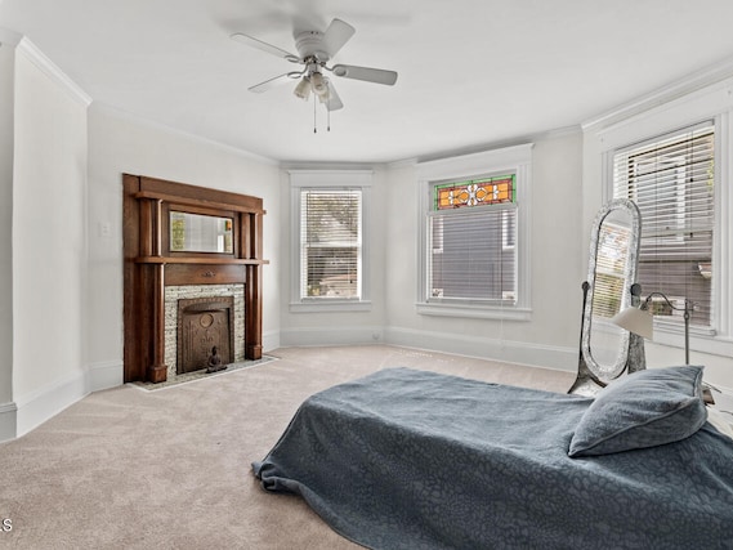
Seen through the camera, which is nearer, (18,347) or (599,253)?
(18,347)

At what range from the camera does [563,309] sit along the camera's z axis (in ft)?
14.5

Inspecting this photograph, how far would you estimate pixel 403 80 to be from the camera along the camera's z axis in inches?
130

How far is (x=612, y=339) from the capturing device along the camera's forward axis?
135 inches

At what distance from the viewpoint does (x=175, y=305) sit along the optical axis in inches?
174

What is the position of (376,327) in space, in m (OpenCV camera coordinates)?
(0.15, 0.72, 5.91)

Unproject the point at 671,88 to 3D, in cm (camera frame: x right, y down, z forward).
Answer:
(241, -148, 332)

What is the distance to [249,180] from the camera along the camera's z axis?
5.30m

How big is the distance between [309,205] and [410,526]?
15.1 ft

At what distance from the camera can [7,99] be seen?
9.28ft

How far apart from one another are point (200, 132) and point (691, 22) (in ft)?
13.7

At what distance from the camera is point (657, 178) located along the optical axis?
11.5 ft

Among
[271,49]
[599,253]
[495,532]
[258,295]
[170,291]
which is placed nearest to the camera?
[495,532]

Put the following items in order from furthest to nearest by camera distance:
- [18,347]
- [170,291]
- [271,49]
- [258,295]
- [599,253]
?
[258,295], [170,291], [599,253], [18,347], [271,49]

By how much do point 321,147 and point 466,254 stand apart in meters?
2.14

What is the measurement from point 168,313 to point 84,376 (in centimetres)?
88

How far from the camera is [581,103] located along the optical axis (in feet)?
12.2

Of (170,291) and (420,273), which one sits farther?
(420,273)

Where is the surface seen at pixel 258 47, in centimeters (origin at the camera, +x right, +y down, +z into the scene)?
(-61, -129, 246)

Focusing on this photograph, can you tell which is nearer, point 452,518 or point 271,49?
point 452,518

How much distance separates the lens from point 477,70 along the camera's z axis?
10.2 feet

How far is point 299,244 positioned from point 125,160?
7.35ft

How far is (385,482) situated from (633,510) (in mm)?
929
